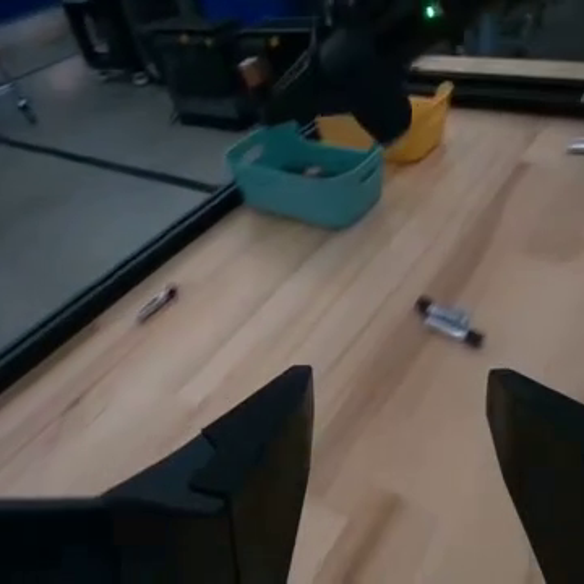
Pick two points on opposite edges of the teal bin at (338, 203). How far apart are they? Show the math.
Real span ~ 16.4 cm
Opposite edges: (227, 152), (378, 195)
Span in pixels = sqrt((378 - 227)**2 + (195 - 152)**2) = 157 px
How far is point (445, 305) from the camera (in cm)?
40.9
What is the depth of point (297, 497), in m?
0.089
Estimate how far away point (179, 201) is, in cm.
232.8
